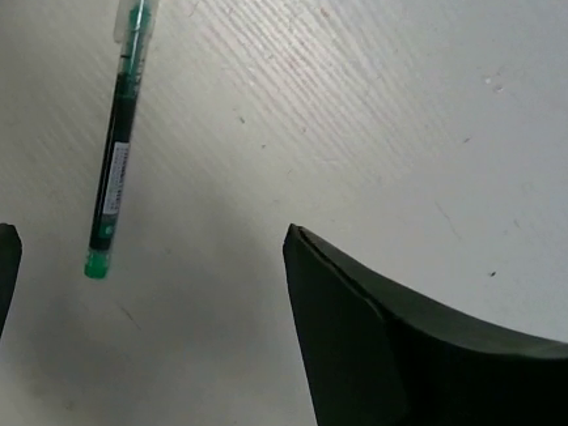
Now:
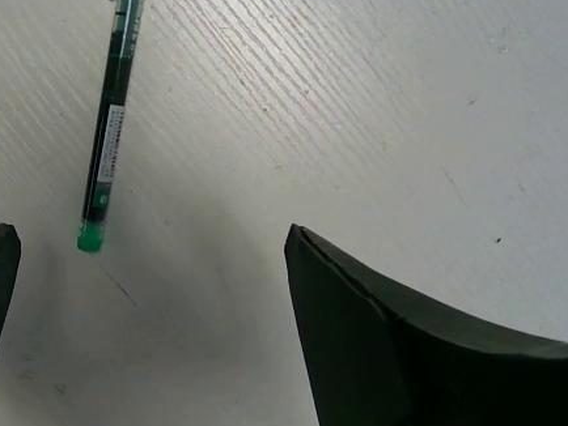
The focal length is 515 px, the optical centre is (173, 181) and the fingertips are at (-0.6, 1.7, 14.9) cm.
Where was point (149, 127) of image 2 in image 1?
[152, 161]
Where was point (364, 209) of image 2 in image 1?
[360, 242]
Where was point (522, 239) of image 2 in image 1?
[518, 274]
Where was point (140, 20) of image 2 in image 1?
[144, 61]
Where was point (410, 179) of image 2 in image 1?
[405, 214]
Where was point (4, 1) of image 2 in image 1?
[17, 44]
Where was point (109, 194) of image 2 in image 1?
[114, 224]
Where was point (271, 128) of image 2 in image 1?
[270, 164]
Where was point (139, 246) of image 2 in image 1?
[142, 273]
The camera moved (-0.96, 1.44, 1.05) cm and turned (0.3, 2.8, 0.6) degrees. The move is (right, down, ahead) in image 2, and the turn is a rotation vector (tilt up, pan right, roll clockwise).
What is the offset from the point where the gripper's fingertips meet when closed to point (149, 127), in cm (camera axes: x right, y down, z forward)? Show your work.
Same point in image 1: (152, 161)
Lens distortion: small
Corrected for the turn = (152, 161) rotated by (-0.3, -2.8, -0.6) degrees = (127, 164)
Disparity in y = 164 - 127 = 37 px
Pixels from centre = 164 - 181 = -17 px
Depth = (focal length * move down - pixels from centre * move ahead) / disparity = (515 * 1.44 - (-17) * 1.05) / 37 = (741.6 - (-17.85)) / 37 = 759.45 / 37 = 20.5 cm
Right of the camera = (x - centre x) * depth / focal length = (149 - 173) * 20.5 / 515 = -1.0 cm
Down from the camera = (y - centre y) * depth / focal length = (127 - 181) * 20.5 / 515 = -2.1 cm
Offset = (right, down, depth) - fingertips = (-1.0, -2.1, 20.5) - (-0.6, 1.7, 14.9) = (-0.4, -3.8, 5.6) cm
Would closing now pinch that exact spot? no
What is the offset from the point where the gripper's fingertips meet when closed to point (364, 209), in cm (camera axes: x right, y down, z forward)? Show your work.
Same point in image 1: (360, 242)
Lens distortion: small
Corrected for the turn = (360, 242) rotated by (-0.3, -2.8, -0.6) degrees = (333, 242)
Disparity in y = 242 - 209 = 33 px
Pixels from centre = 242 - 181 = 61 px
Depth = (focal length * move down - pixels from centre * move ahead) / disparity = (515 * 1.44 - 61 * 1.05) / 33 = (741.6 - 64.05) / 33 = 677.55 / 33 = 20.5 cm
Right of the camera = (x - centre x) * depth / focal length = (364 - 173) * 20.5 / 515 = 7.6 cm
Down from the camera = (y - centre y) * depth / focal length = (209 - 181) * 20.5 / 515 = 1.1 cm
Offset = (right, down, depth) - fingertips = (7.6, 1.1, 20.5) - (-0.6, 1.7, 14.9) = (8.2, -0.6, 5.6) cm
Would closing now pinch that exact spot? no
